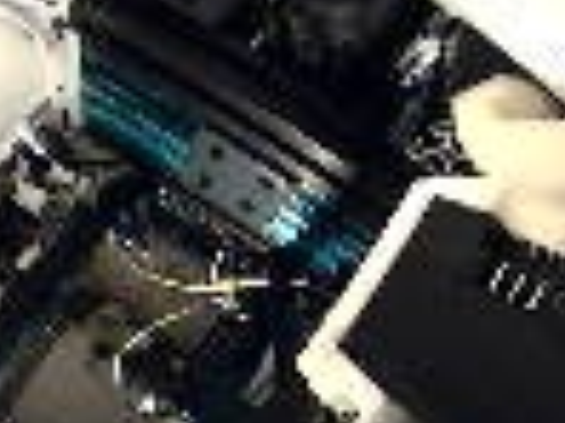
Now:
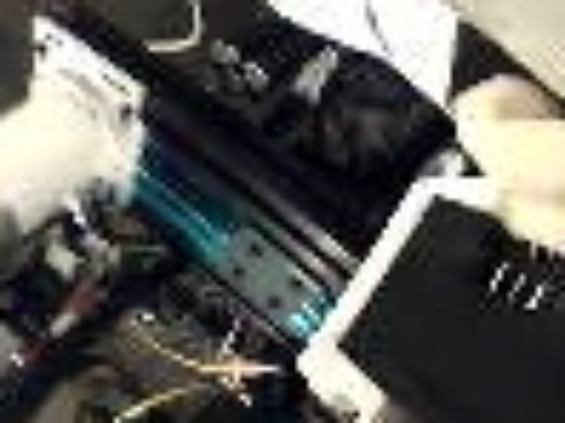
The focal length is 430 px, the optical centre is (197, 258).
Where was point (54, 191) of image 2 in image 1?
[2, 123]
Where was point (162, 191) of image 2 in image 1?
[114, 105]
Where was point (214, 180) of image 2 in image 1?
[167, 87]
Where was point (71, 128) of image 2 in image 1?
[8, 53]
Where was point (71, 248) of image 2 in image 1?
[39, 185]
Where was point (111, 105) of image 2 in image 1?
[42, 22]
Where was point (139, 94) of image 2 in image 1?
[66, 3]
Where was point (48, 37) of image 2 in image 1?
out of view
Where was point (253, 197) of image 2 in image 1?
[207, 96]
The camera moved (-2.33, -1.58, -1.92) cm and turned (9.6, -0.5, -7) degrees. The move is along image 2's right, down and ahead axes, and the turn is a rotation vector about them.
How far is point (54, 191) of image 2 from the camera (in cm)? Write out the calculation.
Same point in image 1: (2, 123)
Lens distortion: too large to triangulate
Depth: about 36.0 cm
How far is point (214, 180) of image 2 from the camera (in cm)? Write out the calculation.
Same point in image 1: (167, 87)
Lens distortion: too large to triangulate
Depth: about 34.8 cm
